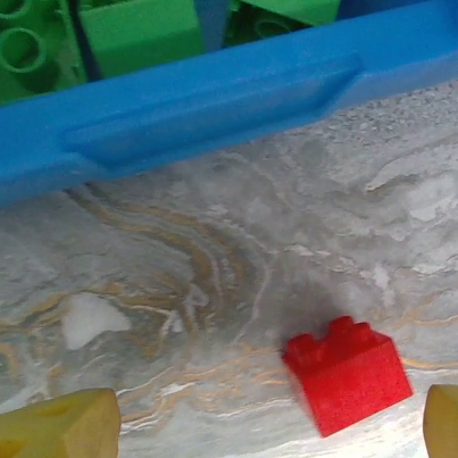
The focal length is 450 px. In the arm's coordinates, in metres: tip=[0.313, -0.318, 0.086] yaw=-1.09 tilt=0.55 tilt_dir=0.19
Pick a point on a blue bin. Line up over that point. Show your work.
Blue bin: at (214, 107)
Where the gripper would land: (238, 356)
Offset right in the picture ≈ -0.011 m
Offset up in the picture ≈ 0.069 m
Picture right, in the arm's axes = (cos(yaw), sin(yaw)) = (cos(-1.09), sin(-1.09)) = (0.462, -0.887)
Picture up, in the arm's axes = (-sin(yaw), cos(yaw)) = (0.887, 0.462)
Move = offset right × picture right + offset up × picture up = -0.011 × (0.462, -0.887) + 0.069 × (0.887, 0.462) = (0.056, 0.042) m
Target = tip + move = (0.313, -0.318) + (0.056, 0.042) = (0.369, -0.276) m
Distance to move = √(0.056² + 0.042²) = 0.070 m
Lined up already (within 0.02 m)? 0.070 ≥ 0.02, so no
